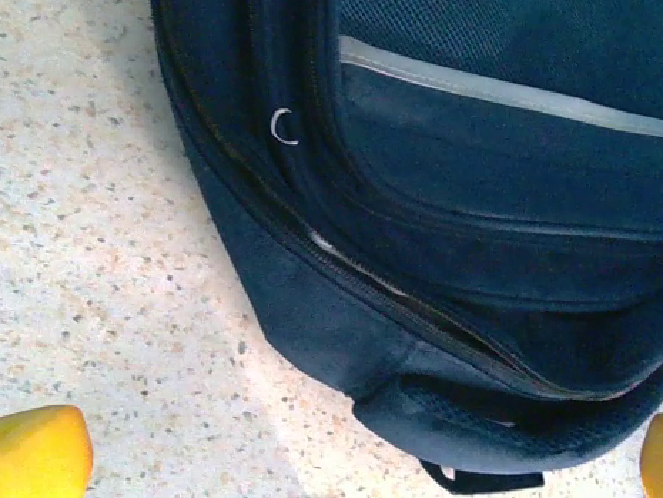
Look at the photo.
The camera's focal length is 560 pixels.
**What left-right shift would put the TCP in line with the bag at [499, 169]?
A: right 0.053 metres
B: left 0.053 metres**
A

**What is the forward (approach-axis) distance from the jaw tips to the bag?
A: 0.472 metres
B: 0.144 metres
C: 0.318 metres
D: 0.214 metres**
B

